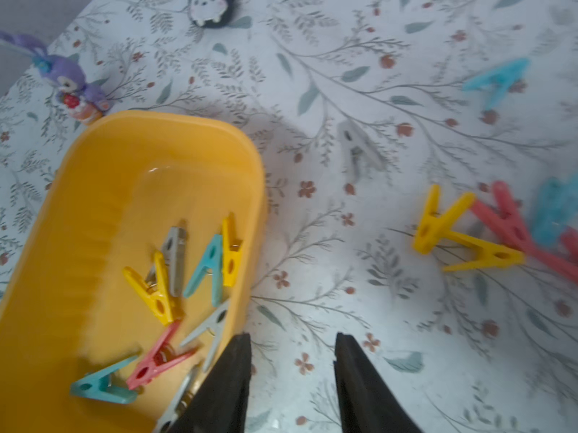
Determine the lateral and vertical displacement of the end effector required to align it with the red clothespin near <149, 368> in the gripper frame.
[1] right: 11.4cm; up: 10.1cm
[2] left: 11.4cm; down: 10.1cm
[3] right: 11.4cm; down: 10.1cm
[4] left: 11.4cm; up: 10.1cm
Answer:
[2] left: 11.4cm; down: 10.1cm
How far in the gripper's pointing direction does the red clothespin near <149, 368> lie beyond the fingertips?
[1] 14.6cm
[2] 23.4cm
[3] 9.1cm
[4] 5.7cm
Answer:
[4] 5.7cm
